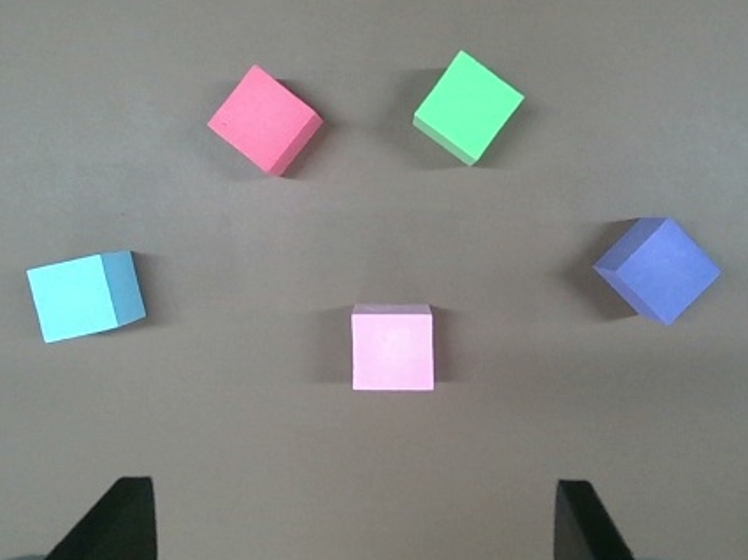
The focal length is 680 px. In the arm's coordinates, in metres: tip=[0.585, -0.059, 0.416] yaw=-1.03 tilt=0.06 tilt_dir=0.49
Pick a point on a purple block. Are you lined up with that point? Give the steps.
Purple block: at (659, 271)
Where the gripper would land: (383, 328)
Offset right in the picture ≈ 0.213 m
Offset up in the picture ≈ 0.040 m
Picture right, in the arm's axes = (cos(yaw), sin(yaw)) = (cos(-1.03), sin(-1.03)) = (0.515, -0.857)
Picture up, in the arm's axes = (-sin(yaw), cos(yaw)) = (0.857, 0.515)
Move = offset right · picture right + offset up · picture up = 0.213 · (0.515, -0.857) + 0.040 · (0.857, 0.515) = (0.144, -0.162) m
Target = tip + move = (0.585, -0.059) + (0.144, -0.162) = (0.729, -0.221) m
Distance to move = √(0.144² + (-0.162)²) = 0.217 m
Lined up (within 0.02 m)? 0.217 ≥ 0.02, so no
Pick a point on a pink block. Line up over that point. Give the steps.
Pink block: at (264, 122)
Where the gripper would land: (383, 328)
Offset right in the picture ≈ -0.087 m
Offset up in the picture ≈ 0.160 m
Picture right, in the arm's axes = (cos(yaw), sin(yaw)) = (cos(-1.03), sin(-1.03)) = (0.515, -0.857)
Picture up, in the arm's axes = (-sin(yaw), cos(yaw)) = (0.857, 0.515)
Move = offset right · picture right + offset up · picture up = -0.087 · (0.515, -0.857) + 0.160 · (0.857, 0.515) = (0.092, 0.157) m
Target = tip + move = (0.585, -0.059) + (0.092, 0.157) = (0.677, 0.098) m
Distance to move = √(0.092² + 0.157²) = 0.182 m
Already lined up (within 0.02 m)? 0.182 ≥ 0.02, so no
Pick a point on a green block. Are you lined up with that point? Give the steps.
Green block: at (464, 113)
Where the gripper would land: (383, 328)
Offset right in the picture ≈ 0.064 m
Offset up in the picture ≈ 0.162 m
Picture right, in the arm's axes = (cos(yaw), sin(yaw)) = (cos(-1.03), sin(-1.03)) = (0.515, -0.857)
Picture up, in the arm's axes = (-sin(yaw), cos(yaw)) = (0.857, 0.515)
Move = offset right · picture right + offset up · picture up = 0.064 · (0.515, -0.857) + 0.162 · (0.857, 0.515) = (0.172, 0.029) m
Target = tip + move = (0.585, -0.059) + (0.172, 0.029) = (0.757, -0.030) m
Distance to move = √(0.172² + 0.029²) = 0.174 m
Lined up (within 0.02 m)? 0.174 ≥ 0.02, so no
